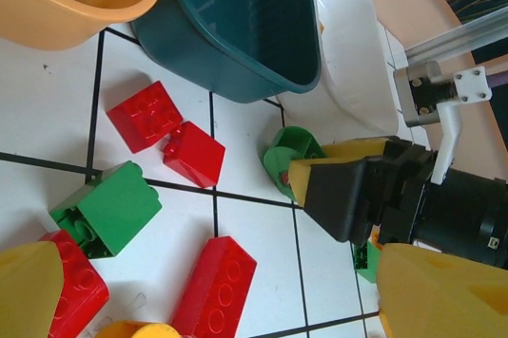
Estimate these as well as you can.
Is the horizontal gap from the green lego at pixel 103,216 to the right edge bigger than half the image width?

yes

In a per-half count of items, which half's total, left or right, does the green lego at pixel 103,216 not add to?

right

